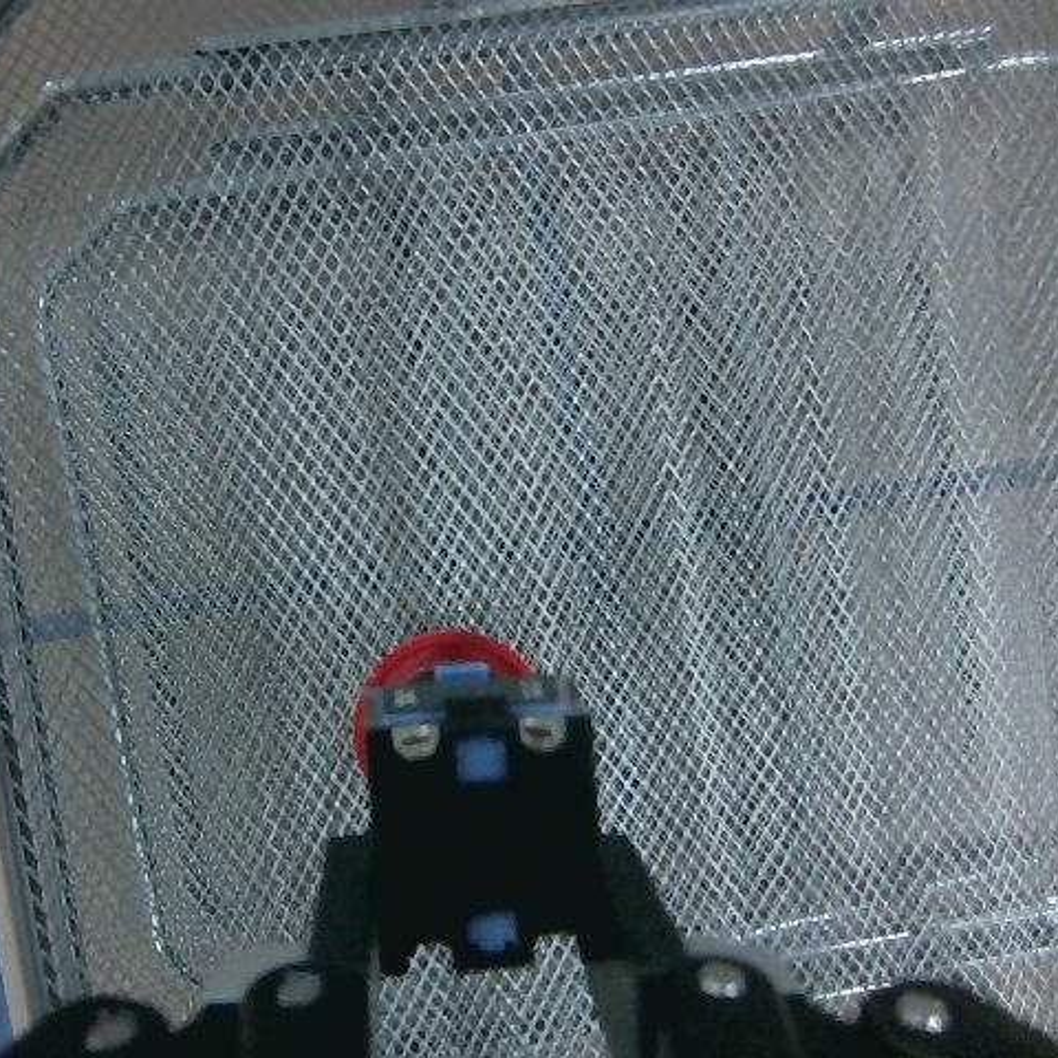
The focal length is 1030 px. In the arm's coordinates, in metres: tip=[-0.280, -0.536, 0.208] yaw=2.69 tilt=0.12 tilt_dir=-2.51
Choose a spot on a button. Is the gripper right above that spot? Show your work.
Button: at (468, 772)
Going straight down, the gripper lands at: (478, 898)
Gap right in the image: about -0.004 m
Gap up in the image: about 0.026 m
Image right, in the arm's axes = (cos(yaw), sin(yaw)) = (cos(2.69), sin(2.69)) = (-0.900, 0.436)
Image up, in the arm's axes = (-sin(yaw), cos(yaw)) = (-0.436, -0.900)
Move = gap right * image right + gap up * image up = -0.004 * (-0.900, 0.436) + 0.026 * (-0.436, -0.900) = (-0.008, -0.025) m
Target = tip + move = (-0.280, -0.536) + (-0.008, -0.025) = (-0.288, -0.561) m
Distance to move = sqrt((-0.008)^2 + (-0.025)^2) = 0.026 m
Lined up (within 0.02 m)? 0.026 >= 0.02, so no
